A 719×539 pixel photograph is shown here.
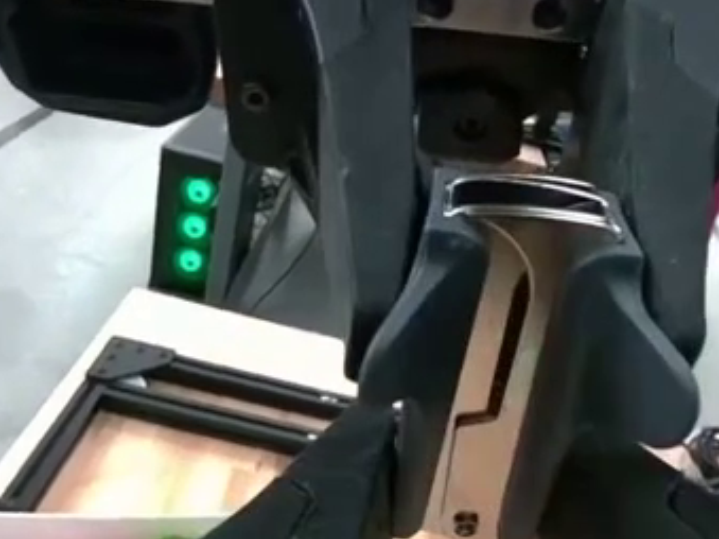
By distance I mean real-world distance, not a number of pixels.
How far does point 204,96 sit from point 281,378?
0.539 metres

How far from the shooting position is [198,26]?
14.6 cm

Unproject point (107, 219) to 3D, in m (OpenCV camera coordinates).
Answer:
(-0.933, -0.180, 2.617)

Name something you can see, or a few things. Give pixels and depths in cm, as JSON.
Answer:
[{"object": "dark stapler", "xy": [488, 387], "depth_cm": 7.7}]

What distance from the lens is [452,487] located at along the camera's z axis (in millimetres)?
84

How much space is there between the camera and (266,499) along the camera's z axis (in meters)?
0.069

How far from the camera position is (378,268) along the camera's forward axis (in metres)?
0.071

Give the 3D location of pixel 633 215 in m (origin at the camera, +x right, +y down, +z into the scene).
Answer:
(0.029, -0.006, 0.071)

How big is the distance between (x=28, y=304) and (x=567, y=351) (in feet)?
7.325

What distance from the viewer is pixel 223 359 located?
67.7 centimetres

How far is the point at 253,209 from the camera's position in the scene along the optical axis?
92.91 inches

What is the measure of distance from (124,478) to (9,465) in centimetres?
8.1

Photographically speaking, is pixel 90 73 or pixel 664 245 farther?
pixel 90 73

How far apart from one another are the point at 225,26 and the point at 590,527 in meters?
0.095

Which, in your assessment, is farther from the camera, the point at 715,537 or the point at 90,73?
the point at 90,73

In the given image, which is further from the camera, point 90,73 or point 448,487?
point 90,73

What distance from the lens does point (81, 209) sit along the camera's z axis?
2.636 m

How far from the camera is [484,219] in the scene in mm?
67
